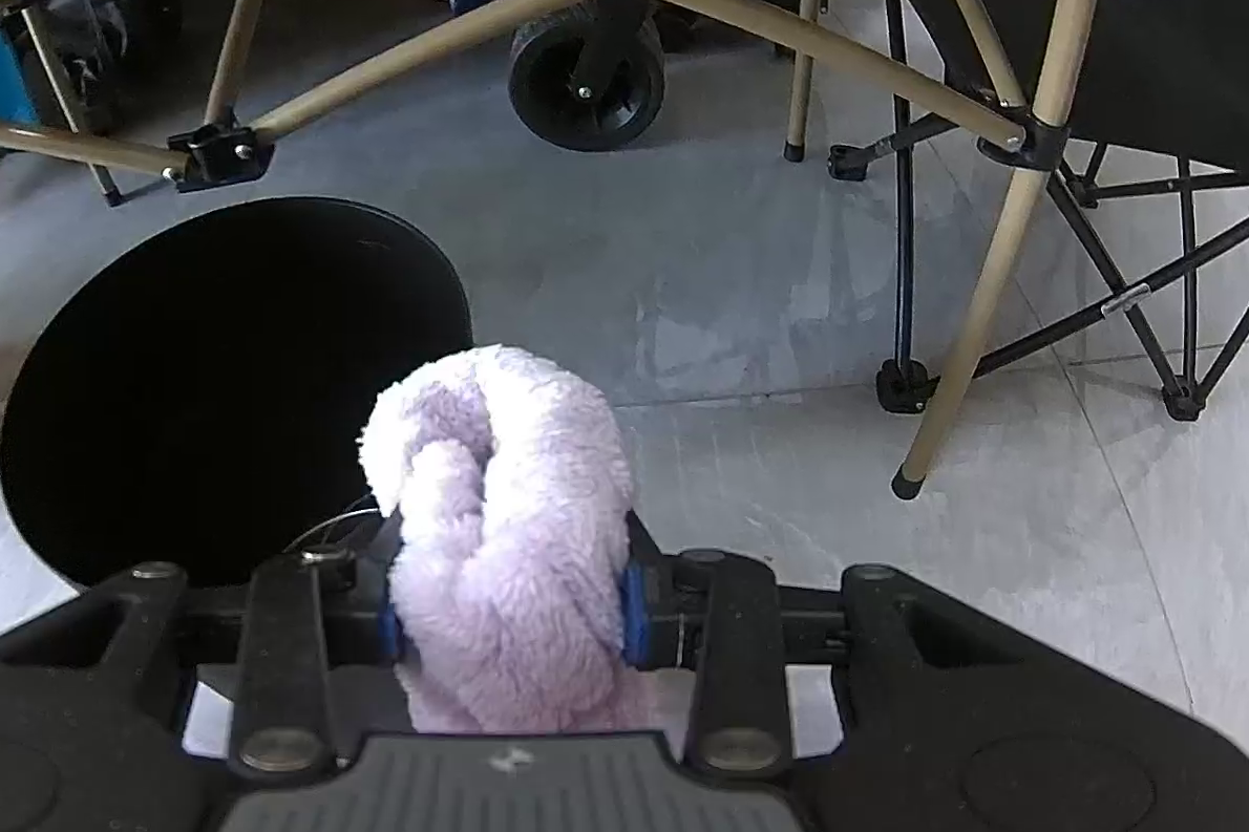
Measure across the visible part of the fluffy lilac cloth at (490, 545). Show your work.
Real size: about 3.3 cm
Opposite edges: (399, 555), (626, 531)
Size in pixels = sqrt((626 - 399)^2 + (555 - 531)^2) = 228 px
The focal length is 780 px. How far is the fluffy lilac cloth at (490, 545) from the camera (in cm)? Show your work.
Distance from the camera = focal length * real size / size in pixels = 780 * 3.3 / 228 = 11.3 cm
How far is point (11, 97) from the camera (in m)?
0.969
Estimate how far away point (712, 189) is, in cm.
79.0
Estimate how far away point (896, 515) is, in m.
0.520
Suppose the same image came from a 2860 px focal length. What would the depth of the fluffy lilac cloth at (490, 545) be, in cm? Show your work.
Distance from the camera = focal length * real size / size in pixels = 2860 * 3.3 / 228 = 41.4 cm
